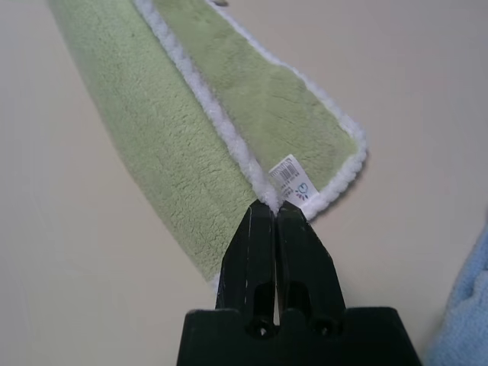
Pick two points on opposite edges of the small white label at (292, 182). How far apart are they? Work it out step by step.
True span ≈ 2.7 cm
Opposite edges: (279, 162), (305, 202)
Apparent span = √((305 - 279)² + (202 - 162)²) = 48 px
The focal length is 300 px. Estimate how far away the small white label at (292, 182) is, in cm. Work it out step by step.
Depth = focal length · true span / apparent span = 300 · 2.7 / 48 = 16.9 cm
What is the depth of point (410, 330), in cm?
15.8
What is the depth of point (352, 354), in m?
0.060
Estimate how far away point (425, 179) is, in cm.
20.7
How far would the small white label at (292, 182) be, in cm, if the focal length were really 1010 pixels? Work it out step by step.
Depth = focal length · true span / apparent span = 1010 · 2.7 / 48 = 56.8 cm
